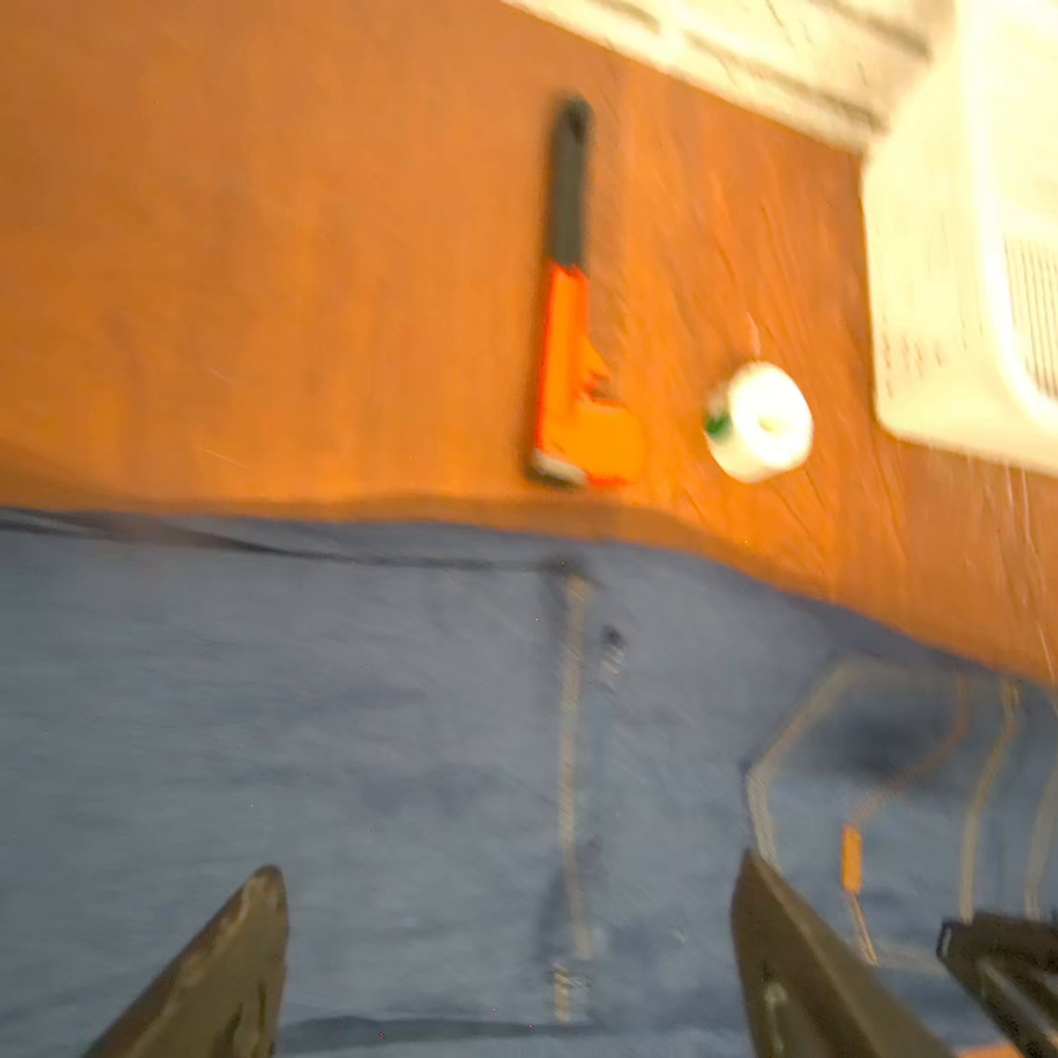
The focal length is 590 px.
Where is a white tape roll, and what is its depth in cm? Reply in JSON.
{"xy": [760, 424], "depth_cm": 34.6}
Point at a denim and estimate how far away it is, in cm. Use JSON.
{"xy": [507, 733], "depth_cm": 27.8}
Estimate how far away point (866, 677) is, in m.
0.324
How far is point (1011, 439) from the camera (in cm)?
37.7
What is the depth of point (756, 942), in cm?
8.4
